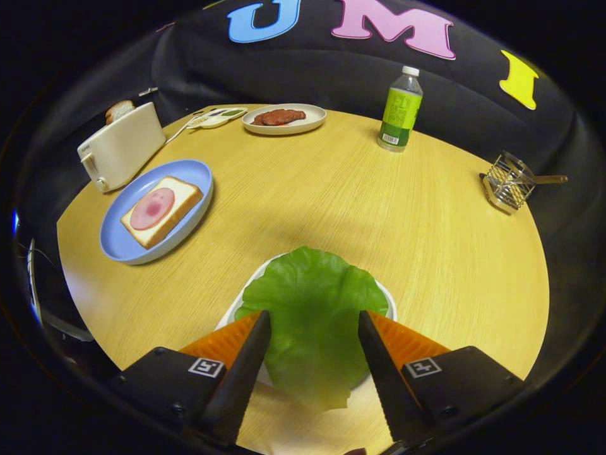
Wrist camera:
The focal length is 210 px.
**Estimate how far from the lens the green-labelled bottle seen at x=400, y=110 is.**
11.2 in

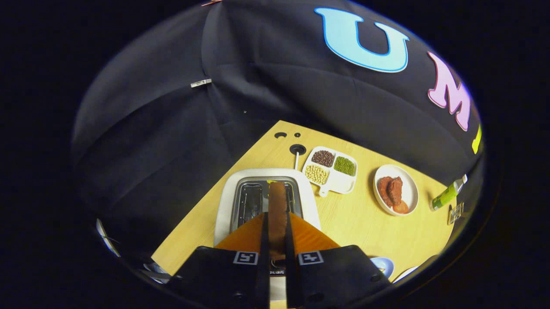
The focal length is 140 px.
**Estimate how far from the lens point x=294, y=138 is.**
20.3 in

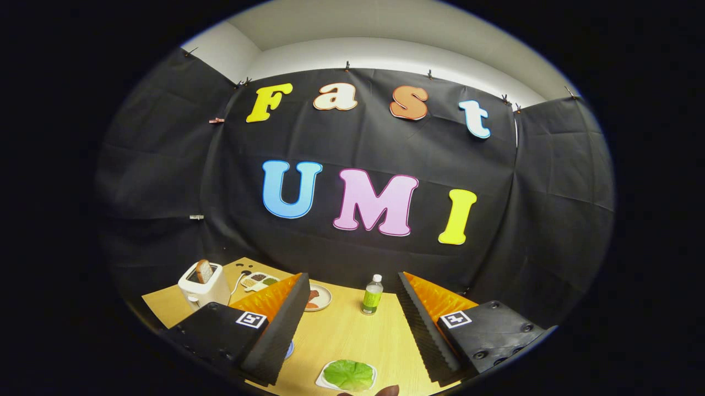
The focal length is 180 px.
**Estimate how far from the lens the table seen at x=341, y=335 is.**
17.2 in

